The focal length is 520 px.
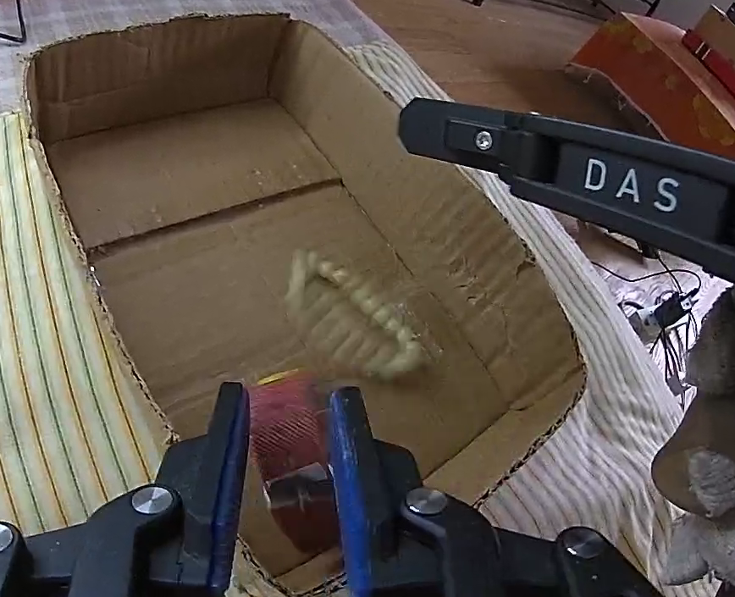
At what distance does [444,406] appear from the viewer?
24.5 cm

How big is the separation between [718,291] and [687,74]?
60.3 cm

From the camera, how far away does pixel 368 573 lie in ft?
0.233

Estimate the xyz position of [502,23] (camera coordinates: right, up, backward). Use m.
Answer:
(0.485, 0.906, -1.544)

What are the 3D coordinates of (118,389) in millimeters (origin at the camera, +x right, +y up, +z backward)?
(-100, -39, -193)

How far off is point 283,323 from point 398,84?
0.792 ft

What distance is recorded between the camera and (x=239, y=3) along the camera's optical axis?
1.282 ft

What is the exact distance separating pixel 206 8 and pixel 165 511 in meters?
0.416

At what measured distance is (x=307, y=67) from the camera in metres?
0.289

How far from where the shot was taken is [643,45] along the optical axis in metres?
1.251

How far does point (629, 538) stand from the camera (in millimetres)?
248

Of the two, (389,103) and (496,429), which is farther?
(389,103)

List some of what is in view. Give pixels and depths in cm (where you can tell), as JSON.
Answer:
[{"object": "cream bead bracelet", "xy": [356, 318]}, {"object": "open cardboard box", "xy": [470, 208], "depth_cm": 25.3}, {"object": "red-strapped watch", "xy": [295, 456]}]

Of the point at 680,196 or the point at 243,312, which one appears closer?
the point at 680,196

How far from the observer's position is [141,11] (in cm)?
33.9

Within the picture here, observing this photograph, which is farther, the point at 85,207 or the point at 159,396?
the point at 85,207

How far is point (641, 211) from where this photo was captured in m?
0.082

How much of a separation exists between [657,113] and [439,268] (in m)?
1.424
